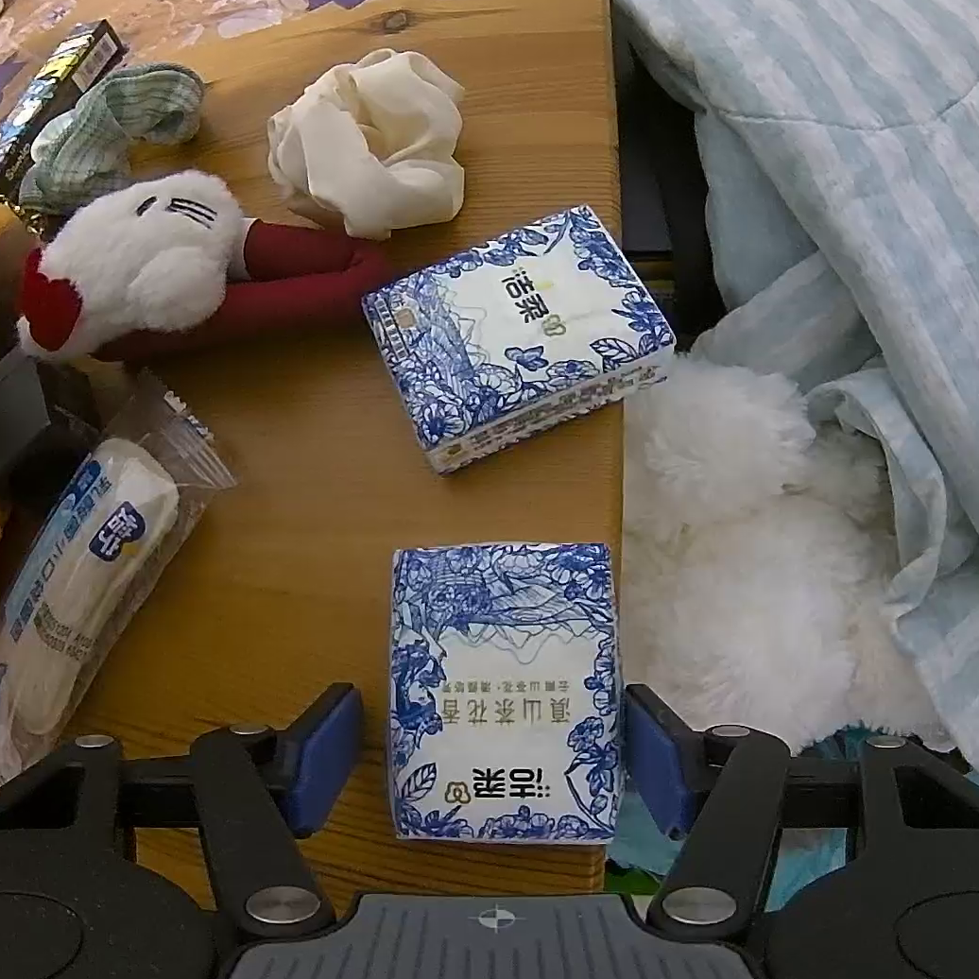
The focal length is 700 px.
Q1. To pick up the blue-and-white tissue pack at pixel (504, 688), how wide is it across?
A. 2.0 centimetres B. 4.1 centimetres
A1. B

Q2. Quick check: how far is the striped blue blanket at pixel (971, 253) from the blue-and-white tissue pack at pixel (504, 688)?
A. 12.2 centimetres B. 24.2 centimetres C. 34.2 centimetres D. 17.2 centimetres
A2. D

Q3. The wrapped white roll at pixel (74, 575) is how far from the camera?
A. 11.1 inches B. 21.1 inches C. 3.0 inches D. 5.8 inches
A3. D

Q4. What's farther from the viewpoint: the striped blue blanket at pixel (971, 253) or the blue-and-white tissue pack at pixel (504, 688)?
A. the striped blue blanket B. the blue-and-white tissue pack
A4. A

